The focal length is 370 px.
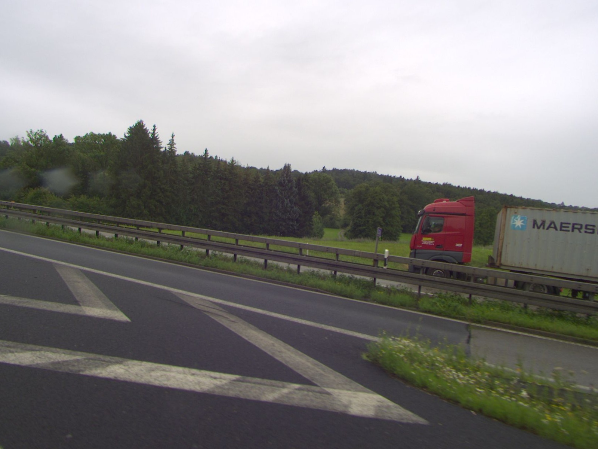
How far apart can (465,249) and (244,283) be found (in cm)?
1065

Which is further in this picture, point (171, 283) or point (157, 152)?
point (157, 152)

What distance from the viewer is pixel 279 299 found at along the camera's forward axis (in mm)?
8598

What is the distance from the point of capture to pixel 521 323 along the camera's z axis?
29.9 feet

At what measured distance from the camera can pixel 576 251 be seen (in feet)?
49.0

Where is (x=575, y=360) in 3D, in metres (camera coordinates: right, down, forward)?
(4.86, 2.31, 6.74)

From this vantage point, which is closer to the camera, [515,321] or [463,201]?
[515,321]

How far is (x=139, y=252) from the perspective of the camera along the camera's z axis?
1412cm

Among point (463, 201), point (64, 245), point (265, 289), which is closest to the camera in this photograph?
point (265, 289)

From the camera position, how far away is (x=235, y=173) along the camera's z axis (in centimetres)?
7769

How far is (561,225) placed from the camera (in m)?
15.2

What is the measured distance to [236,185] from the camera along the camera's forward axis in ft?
254

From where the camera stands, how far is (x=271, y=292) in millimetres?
9394

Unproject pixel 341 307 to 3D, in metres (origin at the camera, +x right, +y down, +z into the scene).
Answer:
(0.97, 1.86, 8.64)

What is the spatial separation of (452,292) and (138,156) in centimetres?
7107

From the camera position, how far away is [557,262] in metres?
15.1

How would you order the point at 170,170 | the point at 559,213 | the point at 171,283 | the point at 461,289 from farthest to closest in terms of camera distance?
the point at 170,170 → the point at 559,213 → the point at 461,289 → the point at 171,283

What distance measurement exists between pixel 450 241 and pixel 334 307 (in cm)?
1005

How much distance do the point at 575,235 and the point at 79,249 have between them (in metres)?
19.0

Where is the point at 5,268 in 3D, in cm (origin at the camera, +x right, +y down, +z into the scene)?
(-630, 91, 754)

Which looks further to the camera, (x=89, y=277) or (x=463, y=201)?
(x=463, y=201)

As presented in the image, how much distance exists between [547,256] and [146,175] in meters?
66.8

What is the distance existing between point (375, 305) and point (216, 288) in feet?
13.3
